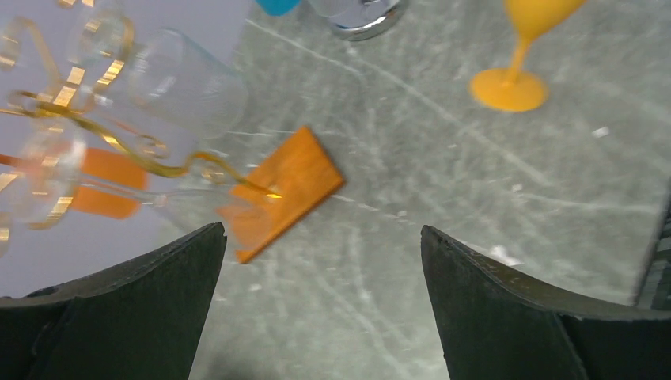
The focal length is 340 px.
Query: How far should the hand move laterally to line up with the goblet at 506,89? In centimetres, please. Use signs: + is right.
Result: +18.5
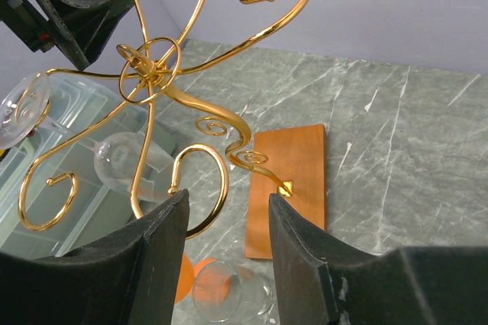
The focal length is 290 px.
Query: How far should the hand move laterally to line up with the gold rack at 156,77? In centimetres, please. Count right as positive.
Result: -5.5
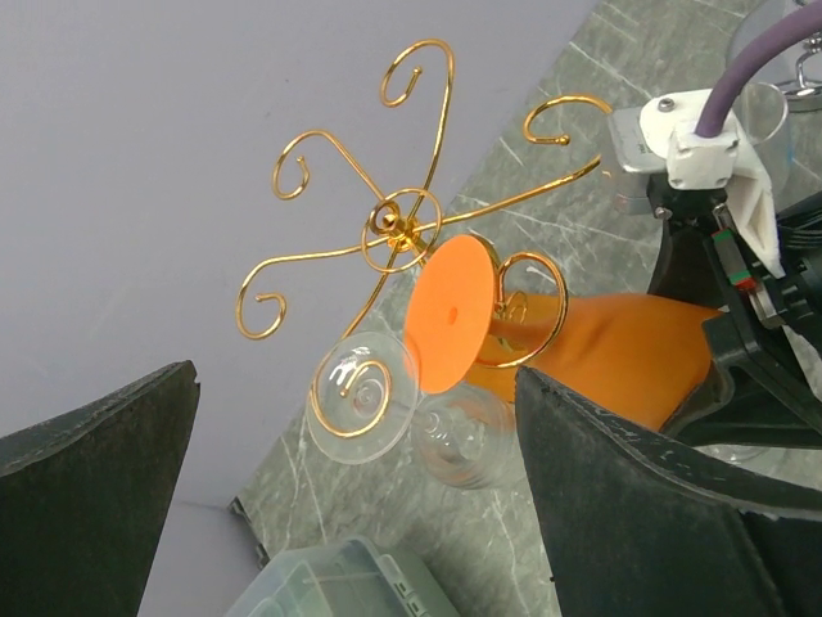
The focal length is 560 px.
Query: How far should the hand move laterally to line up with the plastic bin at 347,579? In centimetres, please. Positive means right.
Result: -1.8
